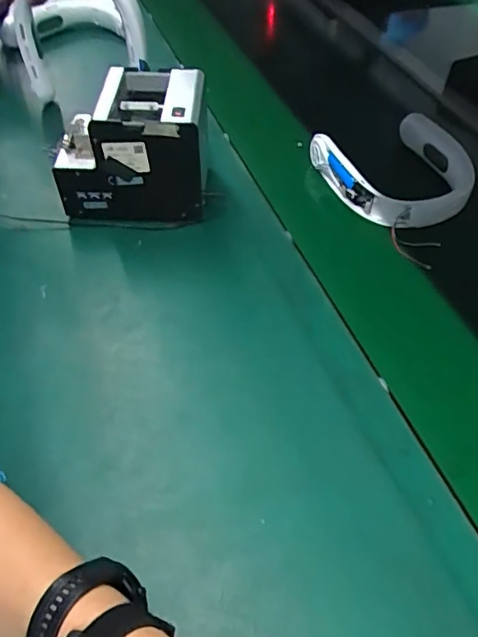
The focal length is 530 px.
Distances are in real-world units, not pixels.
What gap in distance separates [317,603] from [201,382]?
0.235 meters

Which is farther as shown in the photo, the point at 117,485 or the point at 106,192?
the point at 106,192

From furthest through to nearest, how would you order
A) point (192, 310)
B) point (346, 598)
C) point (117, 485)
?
point (192, 310)
point (117, 485)
point (346, 598)

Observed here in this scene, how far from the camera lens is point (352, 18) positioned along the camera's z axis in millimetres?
1237

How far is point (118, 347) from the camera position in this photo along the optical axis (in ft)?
1.912

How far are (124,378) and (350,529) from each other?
26.8 centimetres

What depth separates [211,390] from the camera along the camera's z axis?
0.555 m

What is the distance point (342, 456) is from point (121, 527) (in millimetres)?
211

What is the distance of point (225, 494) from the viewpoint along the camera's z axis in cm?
47.4

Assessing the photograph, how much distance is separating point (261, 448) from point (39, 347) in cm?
27.8

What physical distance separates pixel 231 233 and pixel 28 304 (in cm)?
26.9

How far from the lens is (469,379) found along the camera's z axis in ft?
1.843

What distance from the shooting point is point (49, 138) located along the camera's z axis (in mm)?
898

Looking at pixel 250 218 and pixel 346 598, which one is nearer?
pixel 346 598

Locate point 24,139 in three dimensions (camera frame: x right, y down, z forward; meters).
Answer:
(-0.362, -0.302, 0.884)

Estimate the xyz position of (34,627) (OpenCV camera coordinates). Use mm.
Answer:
(-122, 183, 316)

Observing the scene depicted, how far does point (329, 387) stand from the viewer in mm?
552

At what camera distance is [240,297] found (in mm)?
640

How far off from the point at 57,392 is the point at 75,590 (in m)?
0.267

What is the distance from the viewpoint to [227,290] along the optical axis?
0.647m

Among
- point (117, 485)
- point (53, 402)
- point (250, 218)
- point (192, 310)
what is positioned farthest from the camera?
point (250, 218)

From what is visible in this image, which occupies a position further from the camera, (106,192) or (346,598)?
(106,192)

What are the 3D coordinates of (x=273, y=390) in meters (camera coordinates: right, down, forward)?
(0.036, 0.075, 0.552)
